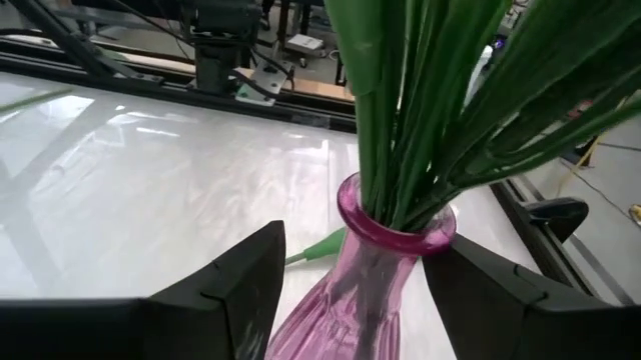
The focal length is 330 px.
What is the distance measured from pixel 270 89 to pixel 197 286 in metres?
0.420

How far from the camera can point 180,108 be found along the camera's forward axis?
1.346 feet

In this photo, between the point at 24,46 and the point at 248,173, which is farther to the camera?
the point at 24,46

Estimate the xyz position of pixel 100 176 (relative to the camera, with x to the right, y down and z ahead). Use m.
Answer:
(-0.200, -0.005, 0.286)

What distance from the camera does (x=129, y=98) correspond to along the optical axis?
406 mm

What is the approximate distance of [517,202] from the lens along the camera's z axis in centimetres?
33.8

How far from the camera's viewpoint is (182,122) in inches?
15.08

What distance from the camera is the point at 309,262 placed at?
0.820ft

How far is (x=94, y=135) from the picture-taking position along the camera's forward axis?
1.090ft

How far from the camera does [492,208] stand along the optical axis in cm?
35.2

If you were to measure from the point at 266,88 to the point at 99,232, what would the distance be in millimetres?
284

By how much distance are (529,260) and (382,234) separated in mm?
278

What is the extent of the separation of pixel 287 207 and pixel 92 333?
0.263m

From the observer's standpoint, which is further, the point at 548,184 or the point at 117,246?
the point at 548,184

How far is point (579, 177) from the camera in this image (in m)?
2.152

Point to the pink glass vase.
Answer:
(376, 262)

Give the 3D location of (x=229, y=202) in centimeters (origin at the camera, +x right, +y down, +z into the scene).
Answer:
(-8.4, 1.9, 28.8)

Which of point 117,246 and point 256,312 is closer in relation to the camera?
point 256,312
